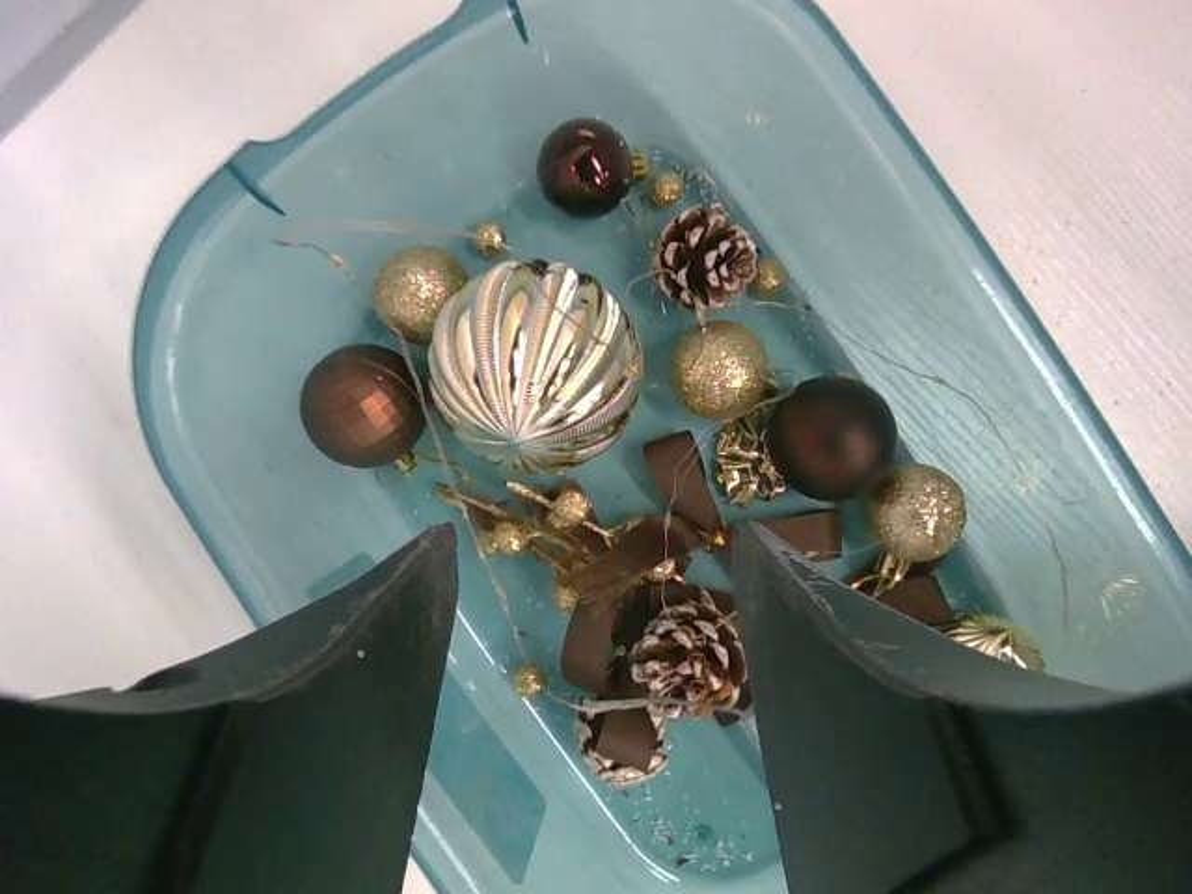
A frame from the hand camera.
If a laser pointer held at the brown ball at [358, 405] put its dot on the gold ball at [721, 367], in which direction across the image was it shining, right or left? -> right
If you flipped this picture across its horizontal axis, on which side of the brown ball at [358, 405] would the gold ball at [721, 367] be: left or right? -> right
